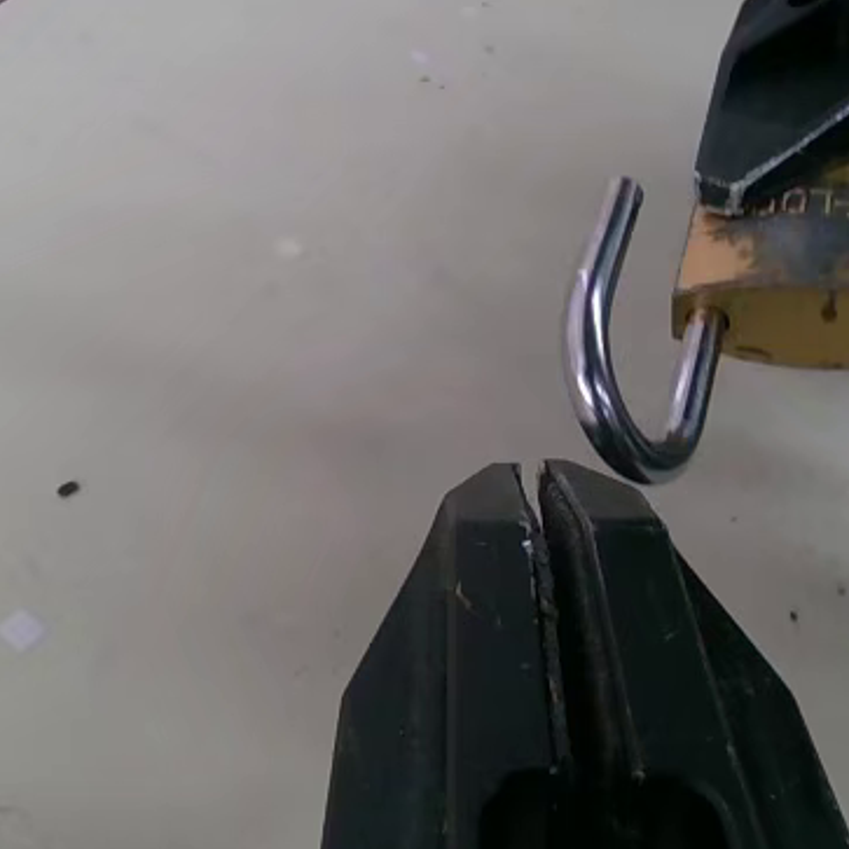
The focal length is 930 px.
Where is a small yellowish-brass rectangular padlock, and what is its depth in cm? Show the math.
Pixel: (826, 277)
Edge pixels: (809, 183), (809, 366)
Span in pixels = 366 - 183 = 183 px
Actual span: about 1.8 cm
Depth = focal length * actual span / span in pixels = 930 * 1.8 / 183 = 9.1 cm
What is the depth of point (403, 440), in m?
0.161
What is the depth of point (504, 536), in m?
0.076
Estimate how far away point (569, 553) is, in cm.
7.7
